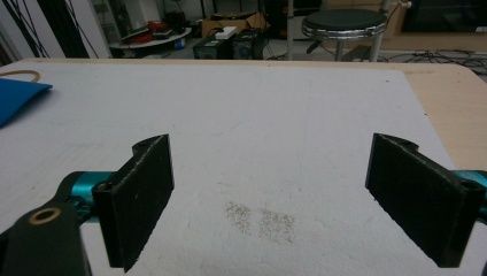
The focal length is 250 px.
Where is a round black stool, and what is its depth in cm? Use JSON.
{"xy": [340, 25], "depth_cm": 88.6}
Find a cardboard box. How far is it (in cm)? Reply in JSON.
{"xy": [246, 20], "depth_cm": 237.3}
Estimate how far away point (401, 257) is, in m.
0.15
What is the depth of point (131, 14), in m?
2.56
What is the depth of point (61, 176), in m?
0.23
